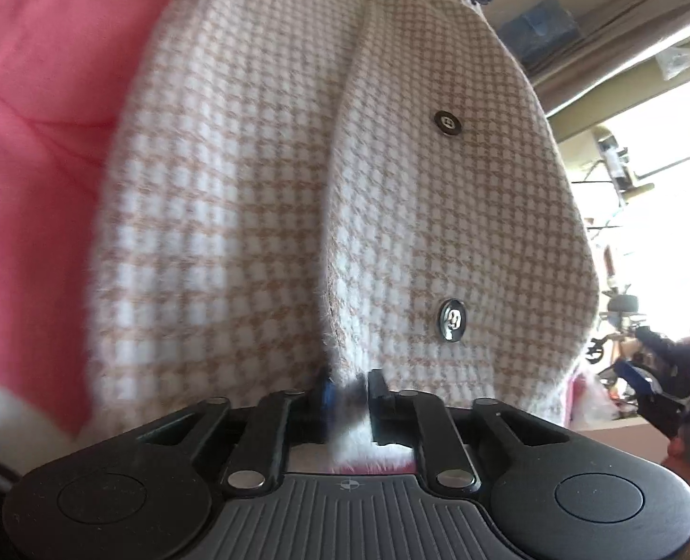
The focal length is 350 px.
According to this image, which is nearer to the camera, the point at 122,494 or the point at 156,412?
the point at 122,494

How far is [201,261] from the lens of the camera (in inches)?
5.01

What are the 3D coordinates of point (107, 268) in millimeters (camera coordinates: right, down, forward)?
(-82, -5, 104)

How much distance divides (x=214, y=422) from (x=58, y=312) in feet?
0.30

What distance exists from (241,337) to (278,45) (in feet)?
0.58

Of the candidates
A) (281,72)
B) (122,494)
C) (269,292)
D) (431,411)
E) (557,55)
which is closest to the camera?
(122,494)

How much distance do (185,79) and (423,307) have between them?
161mm

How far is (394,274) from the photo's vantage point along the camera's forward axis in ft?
0.58

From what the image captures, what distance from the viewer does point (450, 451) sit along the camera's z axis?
0.222 ft

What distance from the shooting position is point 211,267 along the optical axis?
13.0 centimetres

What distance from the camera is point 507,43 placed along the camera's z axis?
4.152 ft

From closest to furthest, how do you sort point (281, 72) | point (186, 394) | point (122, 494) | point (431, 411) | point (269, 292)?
point (122, 494) < point (431, 411) < point (186, 394) < point (269, 292) < point (281, 72)

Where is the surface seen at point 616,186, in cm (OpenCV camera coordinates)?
(134.7, -48.6, 135.1)

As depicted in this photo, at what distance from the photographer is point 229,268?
136 millimetres

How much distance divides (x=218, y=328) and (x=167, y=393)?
3.2 cm

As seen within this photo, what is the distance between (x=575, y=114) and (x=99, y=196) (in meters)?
1.99

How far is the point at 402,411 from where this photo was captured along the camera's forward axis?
0.10 m

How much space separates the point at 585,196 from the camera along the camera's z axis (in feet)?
6.04

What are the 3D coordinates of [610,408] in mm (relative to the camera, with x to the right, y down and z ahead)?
(1029, 486, 1033)

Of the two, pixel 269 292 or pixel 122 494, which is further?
pixel 269 292

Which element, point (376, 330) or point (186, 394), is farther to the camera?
point (376, 330)

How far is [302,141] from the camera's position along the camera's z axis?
17.8 cm
